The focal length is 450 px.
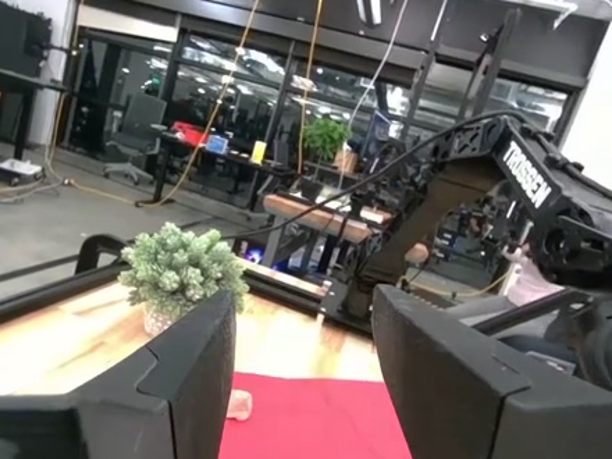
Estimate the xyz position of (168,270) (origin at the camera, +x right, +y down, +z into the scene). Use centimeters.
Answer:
(-15.4, 4.6, 49.2)

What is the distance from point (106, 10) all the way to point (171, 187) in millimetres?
1992

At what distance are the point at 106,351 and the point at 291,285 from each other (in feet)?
1.41

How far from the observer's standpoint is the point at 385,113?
14.454 ft

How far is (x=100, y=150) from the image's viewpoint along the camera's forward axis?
15.490 feet

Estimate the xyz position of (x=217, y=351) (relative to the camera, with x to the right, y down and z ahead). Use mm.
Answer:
(-16, 22, 80)

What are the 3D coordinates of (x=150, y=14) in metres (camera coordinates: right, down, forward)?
(-1.606, -2.224, 4.489)

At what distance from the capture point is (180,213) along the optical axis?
4381mm

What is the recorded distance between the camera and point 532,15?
177.66 inches

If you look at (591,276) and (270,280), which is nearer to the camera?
(591,276)

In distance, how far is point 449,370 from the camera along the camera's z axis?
7.3 centimetres

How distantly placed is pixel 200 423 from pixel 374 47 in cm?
469.0

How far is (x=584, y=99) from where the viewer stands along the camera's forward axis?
14.785ft

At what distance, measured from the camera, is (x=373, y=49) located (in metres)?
4.37

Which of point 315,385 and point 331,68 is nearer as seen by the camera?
point 315,385

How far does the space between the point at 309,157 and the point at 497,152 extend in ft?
7.81

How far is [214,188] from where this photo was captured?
4.57 m

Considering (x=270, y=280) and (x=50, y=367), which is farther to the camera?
(x=270, y=280)

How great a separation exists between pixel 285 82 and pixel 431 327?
4621mm

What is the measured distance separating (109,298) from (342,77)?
164.89 inches

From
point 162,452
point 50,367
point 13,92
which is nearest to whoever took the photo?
point 162,452

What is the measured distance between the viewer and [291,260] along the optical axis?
2814mm

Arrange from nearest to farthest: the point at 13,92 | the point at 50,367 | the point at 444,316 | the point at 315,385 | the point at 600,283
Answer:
the point at 444,316 → the point at 600,283 → the point at 50,367 → the point at 315,385 → the point at 13,92
